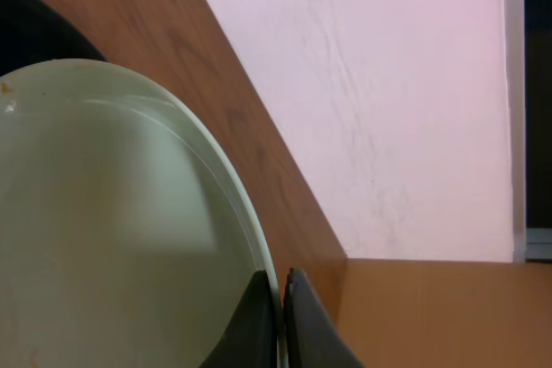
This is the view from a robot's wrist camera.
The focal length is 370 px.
- sideways alignment to the pale blue plate at <82, 223>: Left by 0.07 meters
- the pale blue plate at <82, 223> forward distance from tips along the gripper's axis: 0.05 meters
